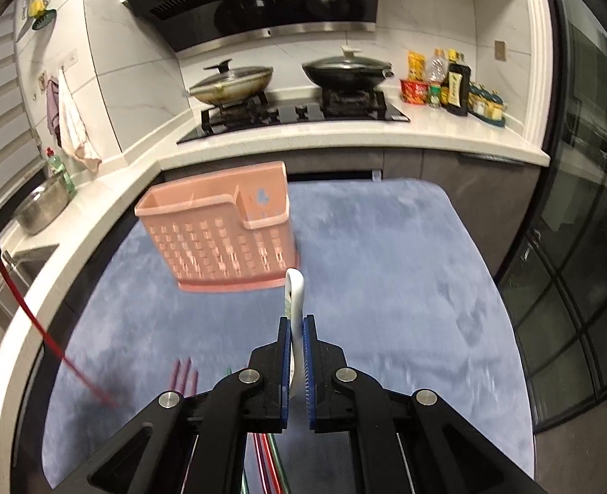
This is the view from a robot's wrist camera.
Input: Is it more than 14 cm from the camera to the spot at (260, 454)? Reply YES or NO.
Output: YES
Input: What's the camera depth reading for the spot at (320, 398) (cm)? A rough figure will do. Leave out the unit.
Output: 6
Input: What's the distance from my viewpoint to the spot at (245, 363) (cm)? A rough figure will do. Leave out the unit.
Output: 27
